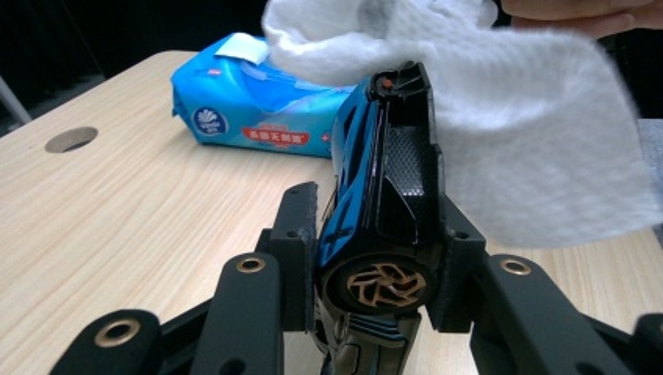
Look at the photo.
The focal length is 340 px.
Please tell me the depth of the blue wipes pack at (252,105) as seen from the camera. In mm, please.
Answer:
About 281 mm
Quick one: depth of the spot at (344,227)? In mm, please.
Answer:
About 82 mm
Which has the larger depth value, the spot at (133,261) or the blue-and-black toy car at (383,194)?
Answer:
The spot at (133,261)
